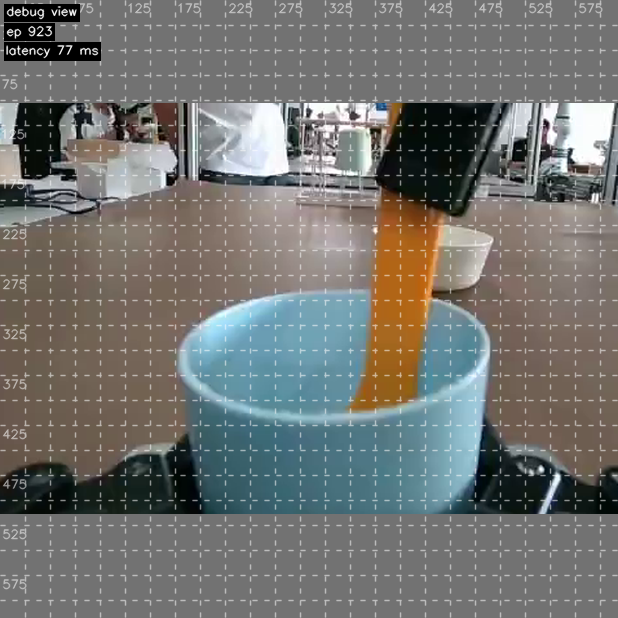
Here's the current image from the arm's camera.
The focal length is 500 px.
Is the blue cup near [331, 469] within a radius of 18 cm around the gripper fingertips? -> yes
